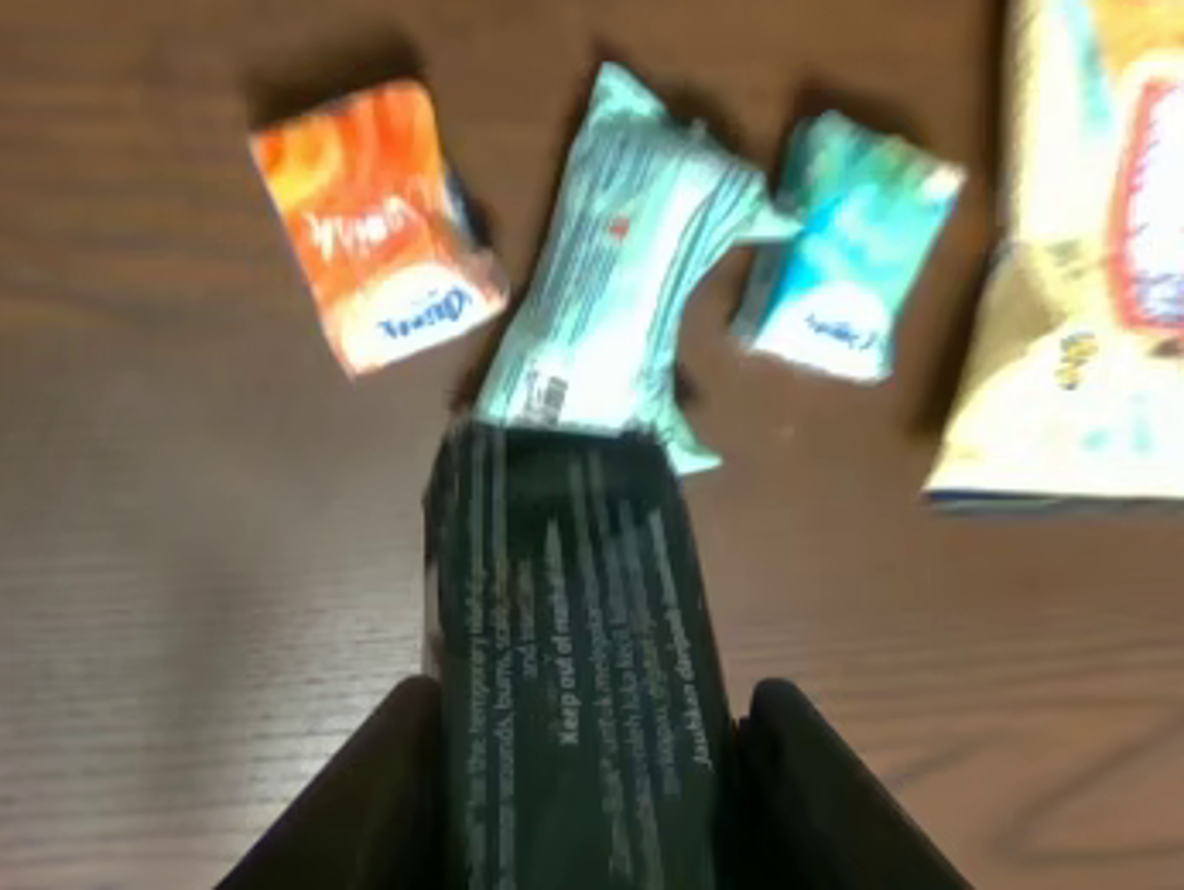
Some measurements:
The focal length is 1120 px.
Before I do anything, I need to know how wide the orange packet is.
Roughly 4.5 centimeters

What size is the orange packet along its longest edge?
Roughly 6.9 centimeters

